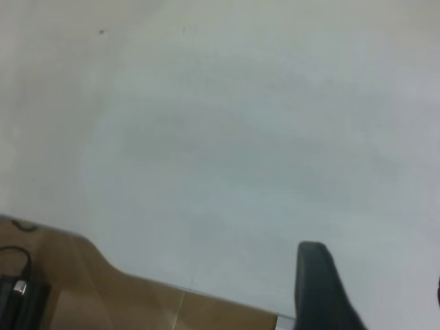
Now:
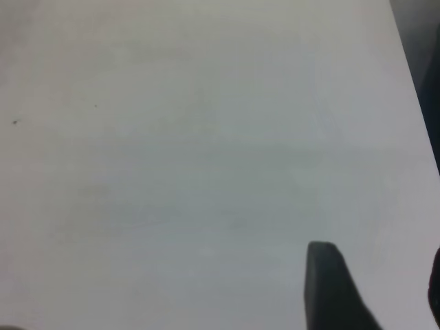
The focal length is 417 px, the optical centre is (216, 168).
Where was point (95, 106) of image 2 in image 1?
[186, 32]
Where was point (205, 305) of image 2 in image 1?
[264, 258]
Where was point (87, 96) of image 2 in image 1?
[179, 20]
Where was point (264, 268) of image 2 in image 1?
[331, 236]
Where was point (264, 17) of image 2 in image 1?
out of view
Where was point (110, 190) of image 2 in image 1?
[188, 125]
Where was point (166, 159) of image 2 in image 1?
[248, 103]
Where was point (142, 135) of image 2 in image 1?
[229, 72]
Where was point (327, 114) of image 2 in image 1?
[433, 86]
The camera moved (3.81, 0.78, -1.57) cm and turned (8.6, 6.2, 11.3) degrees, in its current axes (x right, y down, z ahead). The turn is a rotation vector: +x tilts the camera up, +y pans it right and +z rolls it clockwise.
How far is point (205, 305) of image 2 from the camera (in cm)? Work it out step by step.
Same point in image 1: (264, 258)
Lens distortion: small
Corrected for the turn = (264, 258) rotated by (-8.6, -6.2, -11.3) degrees = (244, 317)
Disparity in x = 244 - 205 = 39 px
Pixels from centre = 244 - 216 = 28 px
Depth = (focal length * move right - pixels from centre * move ahead) / disparity = (417 * 3.81 - 28 * (-1.57)) / 39 = (1588.77 - (-43.96)) / 39 = 1632.73 / 39 = 41.9 cm
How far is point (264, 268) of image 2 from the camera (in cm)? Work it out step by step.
Same point in image 1: (331, 236)
Lens distortion: small
Corrected for the turn = (331, 236) rotated by (-8.6, -6.2, -11.3) degrees = (304, 279)
Disparity in x = 304 - 264 = 40 px
Pixels from centre = 304 - 216 = 88 px
Depth = (focal length * move right - pixels from centre * move ahead) / disparity = (417 * 3.81 - 88 * (-1.57)) / 40 = (1588.77 - (-138.16)) / 40 = 1726.93 / 40 = 43.2 cm
